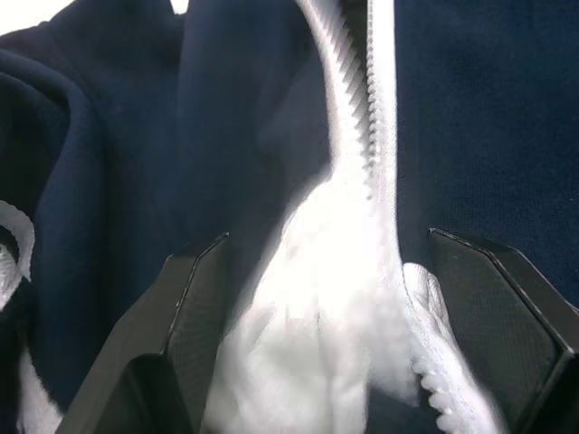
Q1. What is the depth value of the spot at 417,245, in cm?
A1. The camera is 10cm from the spot at 417,245.

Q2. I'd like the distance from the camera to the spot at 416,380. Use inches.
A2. 3in.

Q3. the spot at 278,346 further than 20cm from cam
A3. No.

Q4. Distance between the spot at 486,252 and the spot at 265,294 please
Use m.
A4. Roughly 0.05m in a straight line.

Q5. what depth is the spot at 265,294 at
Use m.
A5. Roughly 0.08m.

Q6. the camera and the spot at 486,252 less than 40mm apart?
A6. No.

